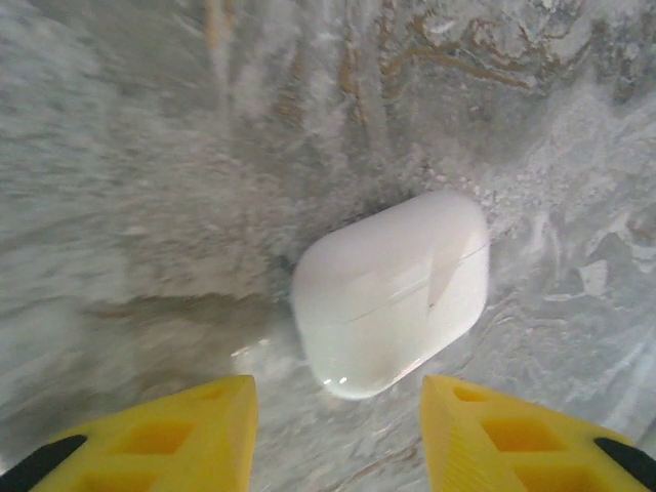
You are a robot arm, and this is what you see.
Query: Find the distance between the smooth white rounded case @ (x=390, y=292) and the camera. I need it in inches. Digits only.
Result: 3.6
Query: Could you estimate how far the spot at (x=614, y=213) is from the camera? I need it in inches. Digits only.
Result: 7.8
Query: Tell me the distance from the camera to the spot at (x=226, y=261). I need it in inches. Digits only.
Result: 3.6
